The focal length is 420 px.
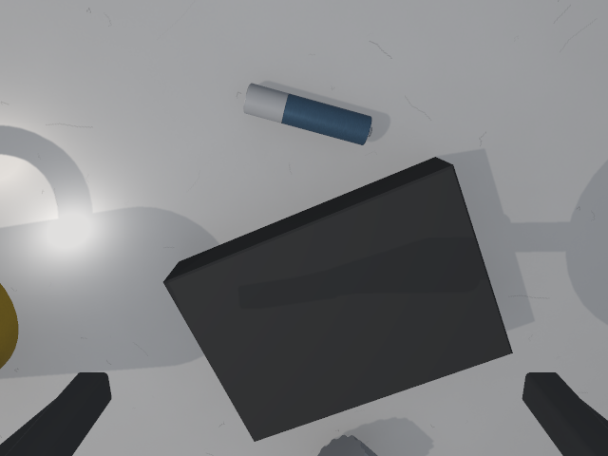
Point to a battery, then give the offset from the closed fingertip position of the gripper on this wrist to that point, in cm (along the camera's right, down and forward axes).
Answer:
(307, 114), offset (-0.2, -8.0, 3.2)

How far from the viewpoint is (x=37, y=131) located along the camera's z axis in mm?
154

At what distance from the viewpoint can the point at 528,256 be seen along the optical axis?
6.62 inches

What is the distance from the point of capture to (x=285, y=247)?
144 mm

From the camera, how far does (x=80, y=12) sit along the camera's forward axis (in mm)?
142

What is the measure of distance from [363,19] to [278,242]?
3.22 inches

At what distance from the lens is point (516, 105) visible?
0.151 m

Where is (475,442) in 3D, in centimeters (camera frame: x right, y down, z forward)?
(8.1, 10.1, 19.6)

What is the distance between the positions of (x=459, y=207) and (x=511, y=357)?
0.086 m

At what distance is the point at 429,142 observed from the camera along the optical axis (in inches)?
6.09

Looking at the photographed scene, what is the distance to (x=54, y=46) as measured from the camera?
14.5 cm

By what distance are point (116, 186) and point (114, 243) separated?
2.4cm

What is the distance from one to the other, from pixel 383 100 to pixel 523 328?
11.4 cm

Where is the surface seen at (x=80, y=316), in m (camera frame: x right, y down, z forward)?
(-0.095, 0.038, 0.177)

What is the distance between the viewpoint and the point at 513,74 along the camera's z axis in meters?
0.148

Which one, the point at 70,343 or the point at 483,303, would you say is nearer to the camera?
the point at 483,303

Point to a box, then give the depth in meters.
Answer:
(344, 301), 0.151 meters
